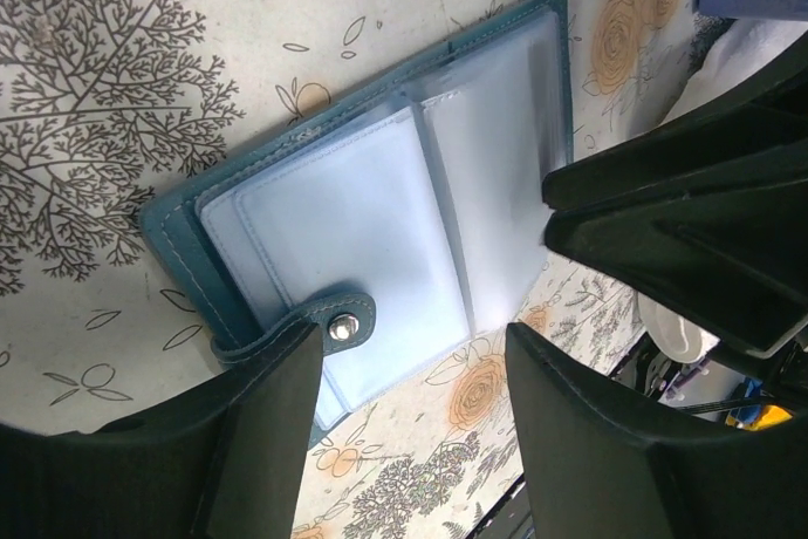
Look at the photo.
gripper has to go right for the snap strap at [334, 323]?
Nope
